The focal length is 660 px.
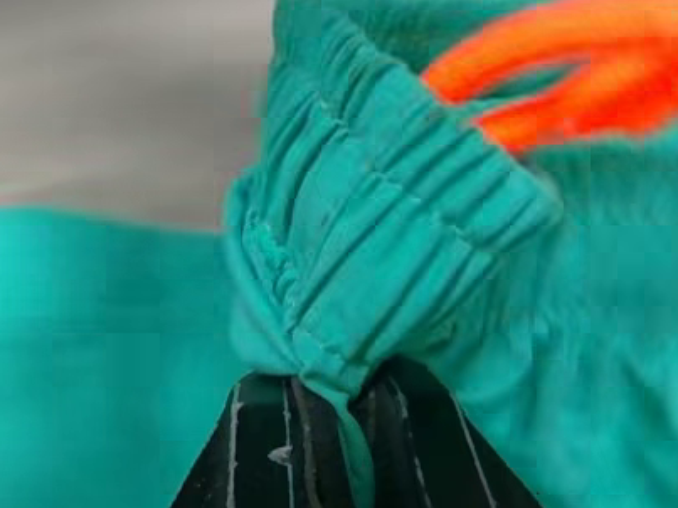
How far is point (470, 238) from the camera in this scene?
0.076 meters

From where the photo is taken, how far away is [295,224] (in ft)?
0.276

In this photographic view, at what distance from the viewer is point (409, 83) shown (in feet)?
0.260

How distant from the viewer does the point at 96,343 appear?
0.118 m

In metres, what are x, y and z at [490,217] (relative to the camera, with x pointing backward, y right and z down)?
(-0.075, 0.016, -0.004)

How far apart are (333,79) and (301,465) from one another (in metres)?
0.048

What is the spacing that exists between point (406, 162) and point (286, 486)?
38 mm

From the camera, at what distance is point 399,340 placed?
0.254 ft

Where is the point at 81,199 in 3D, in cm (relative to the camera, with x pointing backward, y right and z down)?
(-15.9, -6.4, -1.4)

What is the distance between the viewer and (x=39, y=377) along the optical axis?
0.112 metres

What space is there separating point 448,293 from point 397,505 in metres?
0.024

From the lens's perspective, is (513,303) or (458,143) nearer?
(458,143)

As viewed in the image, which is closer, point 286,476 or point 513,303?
point 286,476

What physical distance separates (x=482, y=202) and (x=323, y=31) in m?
0.034

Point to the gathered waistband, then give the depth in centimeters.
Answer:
[376,222], 7.7 centimeters

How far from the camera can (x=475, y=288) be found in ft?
0.257

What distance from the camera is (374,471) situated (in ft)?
0.236

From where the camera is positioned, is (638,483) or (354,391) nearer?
(354,391)
